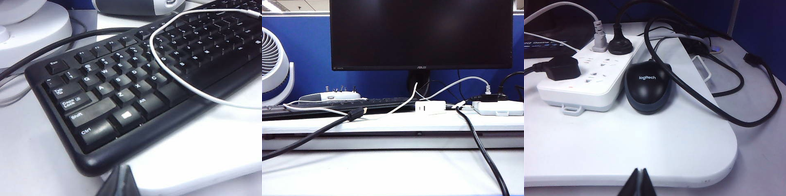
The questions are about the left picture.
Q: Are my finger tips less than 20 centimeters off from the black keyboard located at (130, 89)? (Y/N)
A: Y.
